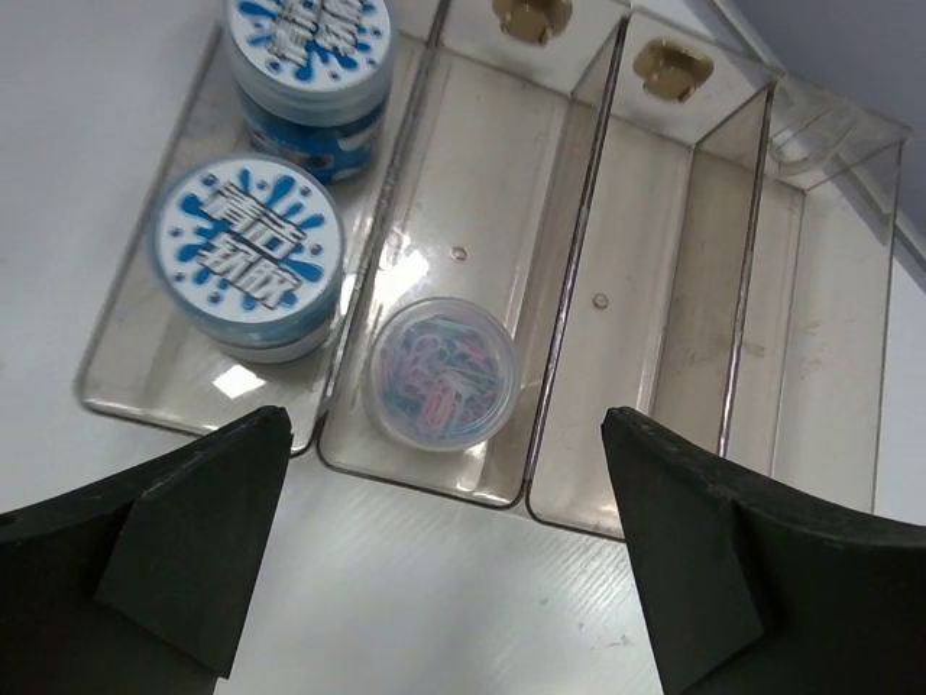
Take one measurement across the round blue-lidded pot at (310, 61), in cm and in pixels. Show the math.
True span: about 5.6 cm
Edges: (239, 91), (388, 91)
Span in the image = 388 - 239 = 149 px
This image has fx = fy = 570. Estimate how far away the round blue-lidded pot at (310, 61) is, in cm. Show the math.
Distance from the camera = focal length * true span / span in the image = 570 * 5.6 / 149 = 21.4 cm
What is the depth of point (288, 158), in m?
0.24
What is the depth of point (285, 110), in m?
0.21
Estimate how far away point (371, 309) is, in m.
0.27
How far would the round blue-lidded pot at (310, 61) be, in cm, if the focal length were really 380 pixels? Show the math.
Distance from the camera = focal length * true span / span in the image = 380 * 5.6 / 149 = 14.3 cm
